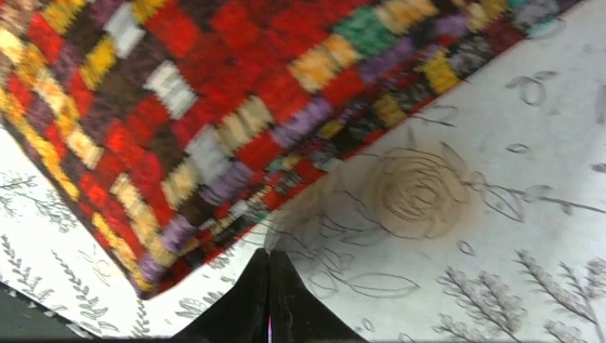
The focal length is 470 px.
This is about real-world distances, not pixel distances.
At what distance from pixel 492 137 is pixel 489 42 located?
0.077ft

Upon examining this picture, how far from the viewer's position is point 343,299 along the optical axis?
14.7cm

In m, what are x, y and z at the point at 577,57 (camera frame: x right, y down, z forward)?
(0.060, -0.025, 0.108)

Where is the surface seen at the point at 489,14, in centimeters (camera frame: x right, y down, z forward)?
(4.0, -3.3, 10.5)

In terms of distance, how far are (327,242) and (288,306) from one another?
50mm

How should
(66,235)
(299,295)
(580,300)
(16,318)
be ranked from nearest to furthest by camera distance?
(299,295)
(580,300)
(66,235)
(16,318)

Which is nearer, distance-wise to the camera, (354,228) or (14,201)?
(354,228)

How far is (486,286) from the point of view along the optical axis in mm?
130

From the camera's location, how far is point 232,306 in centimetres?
9.3

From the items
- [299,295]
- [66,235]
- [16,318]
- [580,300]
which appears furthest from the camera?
[16,318]

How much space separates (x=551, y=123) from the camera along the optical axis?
114mm

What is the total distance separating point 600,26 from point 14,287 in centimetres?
23.6

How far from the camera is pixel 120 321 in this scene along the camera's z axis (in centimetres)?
18.6

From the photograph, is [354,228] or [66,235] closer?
[354,228]

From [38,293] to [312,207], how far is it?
0.467 feet

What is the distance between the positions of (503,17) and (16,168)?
17.8 cm

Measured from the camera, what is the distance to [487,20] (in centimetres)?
10.6

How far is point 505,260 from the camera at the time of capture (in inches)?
4.96

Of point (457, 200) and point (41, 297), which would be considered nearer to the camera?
point (457, 200)

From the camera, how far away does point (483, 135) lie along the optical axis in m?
0.119

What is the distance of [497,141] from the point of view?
119 millimetres

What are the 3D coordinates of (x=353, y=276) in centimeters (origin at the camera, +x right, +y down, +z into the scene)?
(1.5, 3.2, 14.3)

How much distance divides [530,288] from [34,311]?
205 millimetres
